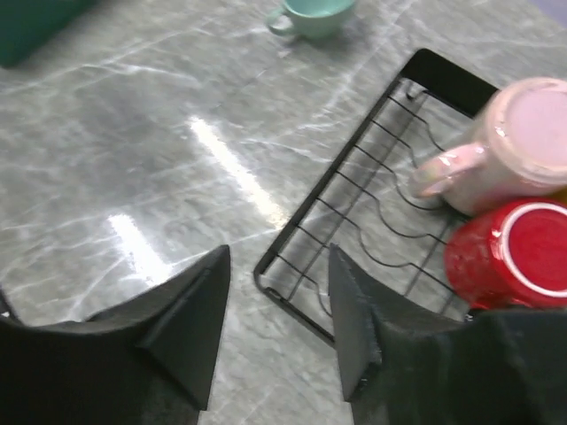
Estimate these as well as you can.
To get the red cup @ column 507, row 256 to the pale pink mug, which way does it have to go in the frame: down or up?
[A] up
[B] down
A
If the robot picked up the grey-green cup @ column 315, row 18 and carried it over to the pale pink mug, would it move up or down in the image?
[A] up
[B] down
B
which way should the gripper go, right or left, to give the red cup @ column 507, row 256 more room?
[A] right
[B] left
B
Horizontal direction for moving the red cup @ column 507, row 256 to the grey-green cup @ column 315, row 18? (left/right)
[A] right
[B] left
B
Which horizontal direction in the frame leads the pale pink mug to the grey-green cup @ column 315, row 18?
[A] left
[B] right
A
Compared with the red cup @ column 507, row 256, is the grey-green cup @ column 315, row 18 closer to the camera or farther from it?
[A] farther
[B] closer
A
